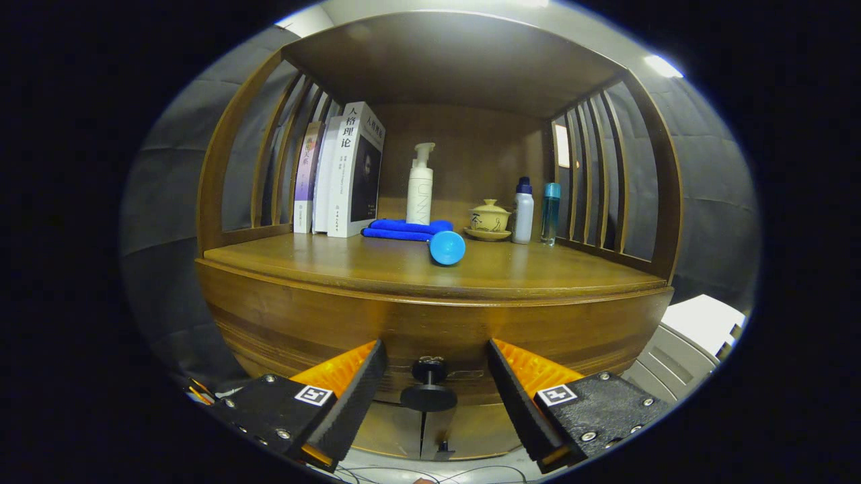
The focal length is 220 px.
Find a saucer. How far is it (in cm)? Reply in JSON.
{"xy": [482, 234], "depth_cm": 37.8}
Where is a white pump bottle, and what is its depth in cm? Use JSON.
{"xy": [420, 189], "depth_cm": 37.7}
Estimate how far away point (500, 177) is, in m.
0.474
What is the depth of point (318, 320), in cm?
13.8
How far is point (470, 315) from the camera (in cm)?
13.7
